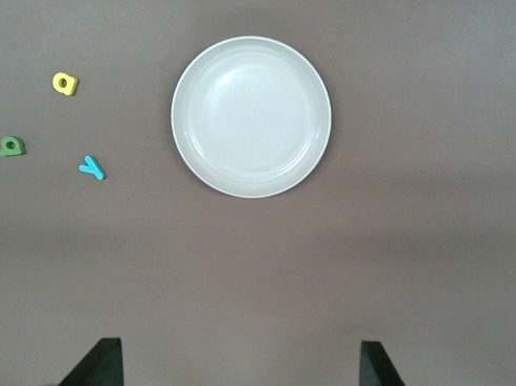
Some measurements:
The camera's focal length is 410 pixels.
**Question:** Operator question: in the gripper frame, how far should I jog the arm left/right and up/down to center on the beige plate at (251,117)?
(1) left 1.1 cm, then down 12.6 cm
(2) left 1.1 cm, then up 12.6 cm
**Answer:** 2

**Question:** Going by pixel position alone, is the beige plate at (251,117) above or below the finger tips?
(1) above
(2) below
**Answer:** 1

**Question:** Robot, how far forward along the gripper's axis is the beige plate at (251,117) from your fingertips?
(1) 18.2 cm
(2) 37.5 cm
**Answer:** 2

